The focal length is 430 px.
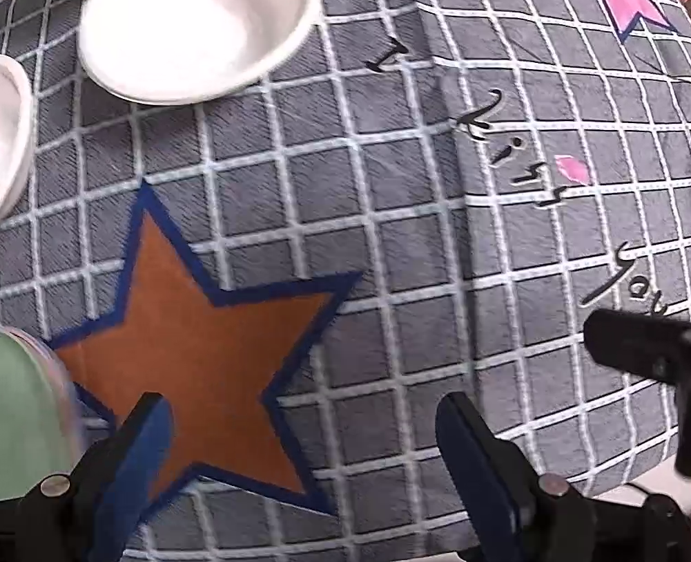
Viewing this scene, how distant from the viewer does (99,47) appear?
6.71 inches

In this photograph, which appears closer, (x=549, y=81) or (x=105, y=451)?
(x=105, y=451)

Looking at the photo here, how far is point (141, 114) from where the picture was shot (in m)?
0.198

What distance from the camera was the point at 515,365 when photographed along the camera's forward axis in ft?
0.690

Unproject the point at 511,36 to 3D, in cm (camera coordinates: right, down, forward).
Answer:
(10.8, -15.2, 22.1)

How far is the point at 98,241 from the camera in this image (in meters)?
0.192

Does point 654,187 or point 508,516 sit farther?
point 654,187

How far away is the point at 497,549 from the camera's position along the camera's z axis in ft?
0.213

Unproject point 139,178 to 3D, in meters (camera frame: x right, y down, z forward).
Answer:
(-0.105, -0.053, 0.196)

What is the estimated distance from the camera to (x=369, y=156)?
0.208 m

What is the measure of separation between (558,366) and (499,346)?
4.1 cm

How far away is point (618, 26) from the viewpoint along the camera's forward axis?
233 mm

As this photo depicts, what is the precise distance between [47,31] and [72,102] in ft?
0.238

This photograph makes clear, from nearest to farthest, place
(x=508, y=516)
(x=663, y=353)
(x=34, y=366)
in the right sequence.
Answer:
(x=508, y=516) → (x=663, y=353) → (x=34, y=366)

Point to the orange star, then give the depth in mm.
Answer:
[203, 349], 196 mm

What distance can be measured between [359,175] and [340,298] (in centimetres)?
6.2

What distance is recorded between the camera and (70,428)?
0.537 feet

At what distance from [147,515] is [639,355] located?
0.234 m
